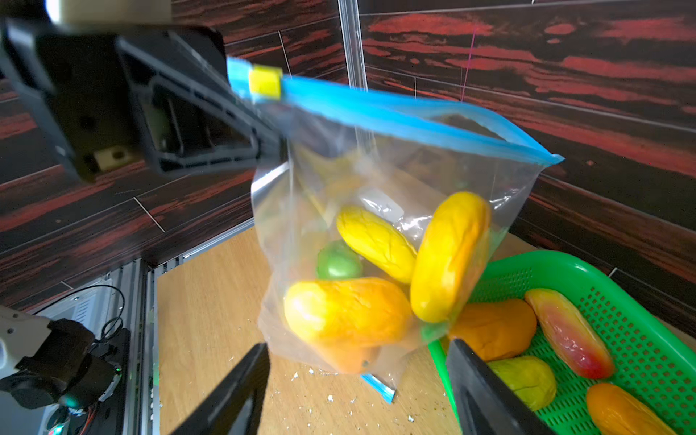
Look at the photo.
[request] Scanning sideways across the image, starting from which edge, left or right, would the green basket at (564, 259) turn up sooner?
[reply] Right
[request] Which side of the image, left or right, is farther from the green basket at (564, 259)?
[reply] Left
